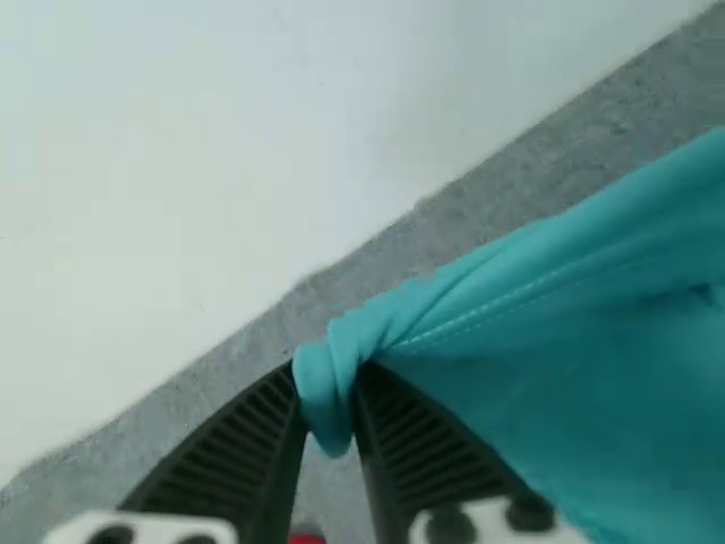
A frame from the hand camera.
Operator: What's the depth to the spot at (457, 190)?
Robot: 360 mm.
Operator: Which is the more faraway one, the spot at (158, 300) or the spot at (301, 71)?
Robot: The spot at (158, 300).
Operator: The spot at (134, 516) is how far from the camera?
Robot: 74 mm.
